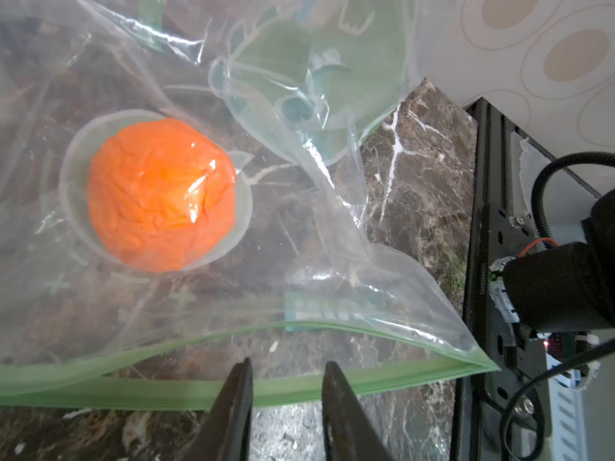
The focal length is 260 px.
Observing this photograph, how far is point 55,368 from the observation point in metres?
0.10

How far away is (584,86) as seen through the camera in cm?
39.2

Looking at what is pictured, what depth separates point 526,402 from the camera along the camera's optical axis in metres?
0.21

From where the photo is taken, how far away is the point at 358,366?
0.18 m

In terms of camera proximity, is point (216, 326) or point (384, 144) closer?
point (216, 326)

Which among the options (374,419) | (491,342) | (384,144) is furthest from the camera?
(384,144)

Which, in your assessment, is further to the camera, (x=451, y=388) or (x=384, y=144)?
(x=384, y=144)

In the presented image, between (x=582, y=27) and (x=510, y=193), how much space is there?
0.21m

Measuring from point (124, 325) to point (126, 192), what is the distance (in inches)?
2.80

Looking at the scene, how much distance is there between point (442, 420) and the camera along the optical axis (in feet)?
0.64

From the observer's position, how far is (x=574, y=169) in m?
0.47

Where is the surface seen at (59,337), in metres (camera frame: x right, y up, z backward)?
(-0.122, -0.049, -0.116)

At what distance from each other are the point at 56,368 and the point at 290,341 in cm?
11.7

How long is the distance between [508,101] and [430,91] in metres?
0.15

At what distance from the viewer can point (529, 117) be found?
43.7 centimetres

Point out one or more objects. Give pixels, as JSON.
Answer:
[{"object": "clear zip-top bag", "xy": [39, 223]}]

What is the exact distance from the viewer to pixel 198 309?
149 millimetres

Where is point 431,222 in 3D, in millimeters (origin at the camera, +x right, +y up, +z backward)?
(123, 7, -271)
